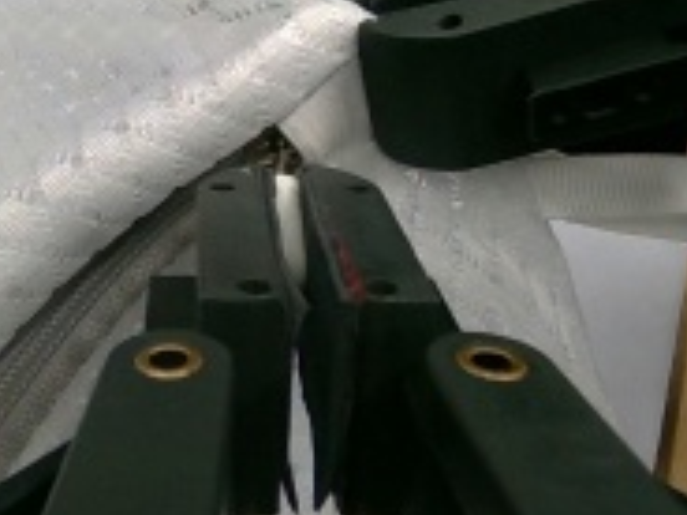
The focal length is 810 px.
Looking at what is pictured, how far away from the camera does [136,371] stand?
0.214 feet

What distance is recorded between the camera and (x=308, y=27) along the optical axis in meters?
0.102

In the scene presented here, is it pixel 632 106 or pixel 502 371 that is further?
pixel 632 106

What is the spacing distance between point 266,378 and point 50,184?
0.039 meters

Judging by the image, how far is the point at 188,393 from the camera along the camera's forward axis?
2.47 inches

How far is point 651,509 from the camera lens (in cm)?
5.7

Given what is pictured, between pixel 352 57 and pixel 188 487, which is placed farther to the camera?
pixel 352 57

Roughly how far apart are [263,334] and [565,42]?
0.057m

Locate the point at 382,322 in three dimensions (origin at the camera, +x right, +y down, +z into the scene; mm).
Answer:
(3, 6, 74)

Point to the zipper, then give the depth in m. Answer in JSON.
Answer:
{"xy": [84, 292], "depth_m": 0.101}

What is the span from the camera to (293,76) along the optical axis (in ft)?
0.327

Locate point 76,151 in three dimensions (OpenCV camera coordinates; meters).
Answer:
(-0.033, -0.013, 0.097)

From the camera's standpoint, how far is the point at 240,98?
0.323 feet

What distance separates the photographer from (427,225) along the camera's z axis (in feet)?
0.378

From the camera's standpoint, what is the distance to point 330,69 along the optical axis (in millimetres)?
101

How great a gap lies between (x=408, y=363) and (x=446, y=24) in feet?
0.145

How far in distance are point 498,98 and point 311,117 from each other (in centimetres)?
2.3

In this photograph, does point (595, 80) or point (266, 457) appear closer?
point (266, 457)
